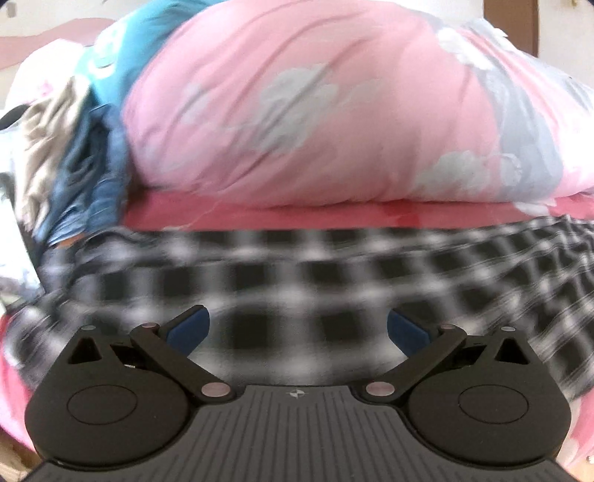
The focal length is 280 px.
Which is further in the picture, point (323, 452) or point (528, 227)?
point (528, 227)

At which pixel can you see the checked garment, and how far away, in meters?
(297, 274), 0.226 meters

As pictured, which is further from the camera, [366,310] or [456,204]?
[456,204]

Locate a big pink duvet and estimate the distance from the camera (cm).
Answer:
(297, 122), 26.0 cm

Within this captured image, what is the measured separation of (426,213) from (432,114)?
0.131 m

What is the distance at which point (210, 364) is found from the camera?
0.164 m

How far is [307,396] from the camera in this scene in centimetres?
6.1

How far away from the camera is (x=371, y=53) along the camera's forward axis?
0.799ft

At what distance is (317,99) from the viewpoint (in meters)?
0.250

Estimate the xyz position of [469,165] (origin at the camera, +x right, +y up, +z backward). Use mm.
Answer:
(207, 95, -284)

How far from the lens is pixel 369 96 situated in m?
0.251

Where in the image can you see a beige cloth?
[41,148]

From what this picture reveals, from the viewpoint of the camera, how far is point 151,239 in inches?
9.13

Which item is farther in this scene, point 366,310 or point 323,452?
point 366,310

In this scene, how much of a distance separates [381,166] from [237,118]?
0.160m

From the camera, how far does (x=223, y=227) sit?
323mm

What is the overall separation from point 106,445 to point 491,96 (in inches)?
16.78

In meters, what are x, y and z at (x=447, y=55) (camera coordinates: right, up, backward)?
(0.188, 0.239, -0.257)

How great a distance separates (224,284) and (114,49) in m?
0.321

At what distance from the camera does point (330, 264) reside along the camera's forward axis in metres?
0.240
